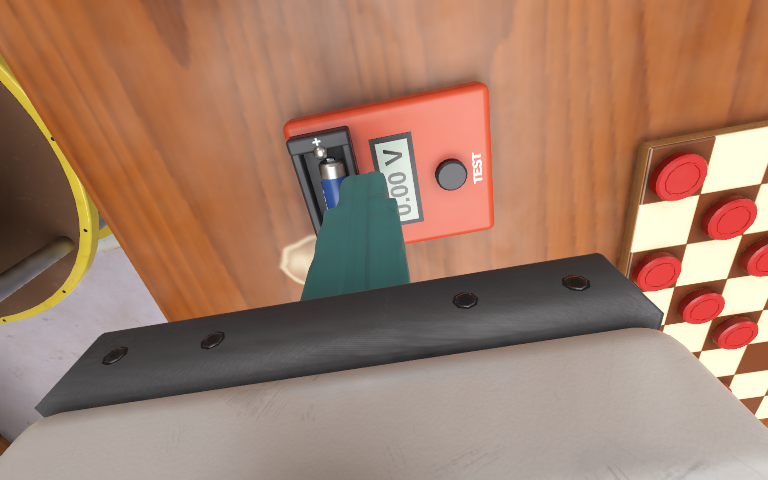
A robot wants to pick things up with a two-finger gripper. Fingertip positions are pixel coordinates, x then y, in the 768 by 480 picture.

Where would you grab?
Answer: [[647, 213], [705, 135]]

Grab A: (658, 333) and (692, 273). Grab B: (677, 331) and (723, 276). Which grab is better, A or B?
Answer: B

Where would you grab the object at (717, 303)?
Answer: [[669, 327], [729, 280]]

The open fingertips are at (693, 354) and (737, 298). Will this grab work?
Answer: No

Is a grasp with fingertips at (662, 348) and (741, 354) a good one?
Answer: No

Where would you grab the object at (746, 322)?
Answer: [[703, 351], [762, 308]]

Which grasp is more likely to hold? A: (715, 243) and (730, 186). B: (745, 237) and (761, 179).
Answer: A

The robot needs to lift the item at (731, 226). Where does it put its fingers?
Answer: [[694, 248], [756, 180]]

